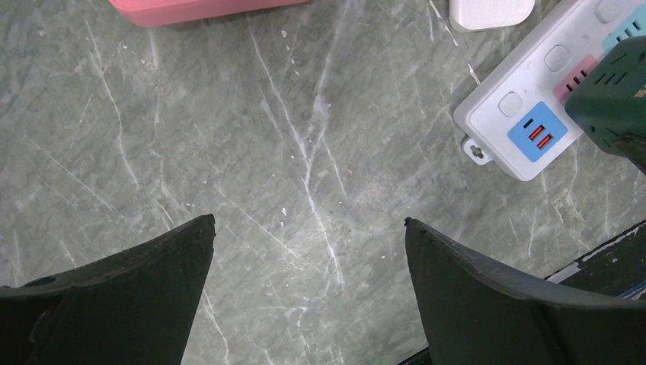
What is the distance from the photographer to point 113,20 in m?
0.24

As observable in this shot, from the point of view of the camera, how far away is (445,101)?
0.27 metres

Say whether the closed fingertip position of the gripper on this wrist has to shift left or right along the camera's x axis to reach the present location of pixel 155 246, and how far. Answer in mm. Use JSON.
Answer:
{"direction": "left", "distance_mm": 47}

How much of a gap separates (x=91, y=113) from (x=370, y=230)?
25.4cm

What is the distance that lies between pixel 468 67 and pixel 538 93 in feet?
0.18

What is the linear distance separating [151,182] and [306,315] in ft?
0.63

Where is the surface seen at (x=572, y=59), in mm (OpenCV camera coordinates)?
(175, -88, 228)

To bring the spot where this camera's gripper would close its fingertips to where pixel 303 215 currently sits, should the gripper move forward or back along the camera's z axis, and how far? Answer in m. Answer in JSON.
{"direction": "forward", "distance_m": 0.144}

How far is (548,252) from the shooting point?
30.9 cm

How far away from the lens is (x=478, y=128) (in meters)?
0.24

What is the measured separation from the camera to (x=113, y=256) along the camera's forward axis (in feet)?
0.31

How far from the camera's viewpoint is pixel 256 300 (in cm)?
32.0

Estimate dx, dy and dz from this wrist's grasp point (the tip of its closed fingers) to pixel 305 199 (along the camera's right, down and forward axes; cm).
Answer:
(-0.8, -0.4, 13.9)

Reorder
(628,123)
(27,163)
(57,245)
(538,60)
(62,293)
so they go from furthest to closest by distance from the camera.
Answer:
(57,245) → (27,163) → (538,60) → (628,123) → (62,293)

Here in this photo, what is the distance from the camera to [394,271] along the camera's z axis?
1.026 ft

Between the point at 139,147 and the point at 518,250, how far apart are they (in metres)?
0.35

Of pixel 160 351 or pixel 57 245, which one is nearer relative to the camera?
pixel 160 351

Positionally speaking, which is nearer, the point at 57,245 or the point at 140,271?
the point at 140,271

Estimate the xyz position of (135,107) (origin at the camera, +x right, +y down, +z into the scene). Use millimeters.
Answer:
(-150, -62, 263)

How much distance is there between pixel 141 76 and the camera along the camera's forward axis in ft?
0.84

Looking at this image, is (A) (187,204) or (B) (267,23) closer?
(B) (267,23)

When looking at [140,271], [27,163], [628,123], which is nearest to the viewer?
[140,271]

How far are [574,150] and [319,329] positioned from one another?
286 millimetres

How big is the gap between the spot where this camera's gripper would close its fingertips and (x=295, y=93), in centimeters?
14.5

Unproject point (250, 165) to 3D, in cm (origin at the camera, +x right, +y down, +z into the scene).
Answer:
(-6.1, -1.6, 27.9)

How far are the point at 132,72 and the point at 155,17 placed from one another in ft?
0.21

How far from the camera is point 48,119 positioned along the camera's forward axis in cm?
26.4
